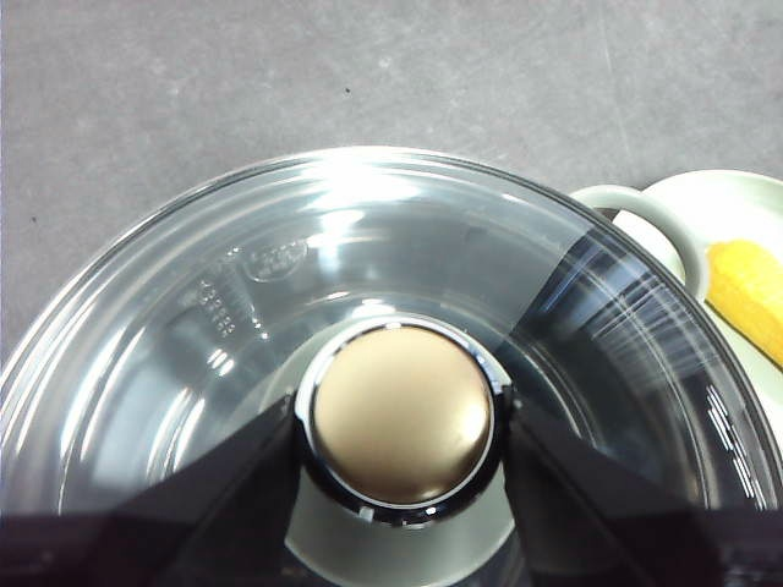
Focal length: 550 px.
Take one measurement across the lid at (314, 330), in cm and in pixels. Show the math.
Real size ≈ 21.9 cm
Opposite edges: (28, 333), (710, 326)
Size in the image = √((710 − 28)² + (333 − 326)²) = 682 px
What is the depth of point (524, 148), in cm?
40.3
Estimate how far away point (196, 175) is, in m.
0.377
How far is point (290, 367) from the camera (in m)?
0.142
